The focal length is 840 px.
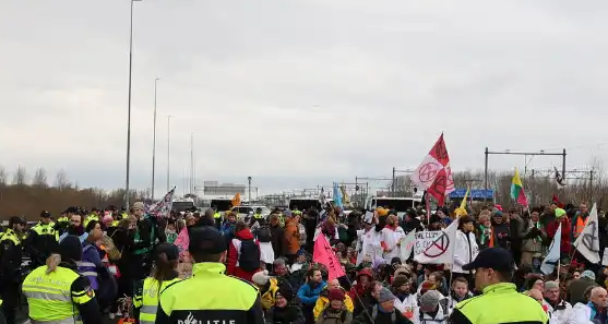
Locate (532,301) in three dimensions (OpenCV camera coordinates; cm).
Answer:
(139, 86, 530)

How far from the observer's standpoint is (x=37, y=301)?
20.9 ft

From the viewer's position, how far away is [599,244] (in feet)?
59.9

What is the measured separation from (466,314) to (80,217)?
12173mm

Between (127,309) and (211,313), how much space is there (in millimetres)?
8074

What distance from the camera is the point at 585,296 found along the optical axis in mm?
13186

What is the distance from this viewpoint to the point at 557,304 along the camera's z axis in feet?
40.8

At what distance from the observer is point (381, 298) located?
1240 centimetres

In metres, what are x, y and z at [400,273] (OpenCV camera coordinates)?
(1.50, 1.76, 13.40)

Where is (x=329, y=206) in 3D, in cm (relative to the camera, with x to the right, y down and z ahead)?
(78, 146, 2738)

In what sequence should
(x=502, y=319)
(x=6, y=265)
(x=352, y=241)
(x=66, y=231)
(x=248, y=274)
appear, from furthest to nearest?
(x=352, y=241) → (x=66, y=231) → (x=6, y=265) → (x=248, y=274) → (x=502, y=319)

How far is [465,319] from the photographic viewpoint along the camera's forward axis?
16.8ft

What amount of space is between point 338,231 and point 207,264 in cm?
1729

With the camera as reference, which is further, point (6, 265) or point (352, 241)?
point (352, 241)

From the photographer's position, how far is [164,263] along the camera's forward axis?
272 inches

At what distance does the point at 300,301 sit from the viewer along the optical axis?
13.2m

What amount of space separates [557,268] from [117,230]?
26.7 ft

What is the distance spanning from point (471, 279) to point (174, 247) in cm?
825

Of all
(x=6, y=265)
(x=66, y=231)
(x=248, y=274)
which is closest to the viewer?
(x=248, y=274)

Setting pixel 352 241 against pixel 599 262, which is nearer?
pixel 599 262

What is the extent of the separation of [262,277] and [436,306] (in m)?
3.48

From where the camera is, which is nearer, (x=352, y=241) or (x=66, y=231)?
(x=66, y=231)

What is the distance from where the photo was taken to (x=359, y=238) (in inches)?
815
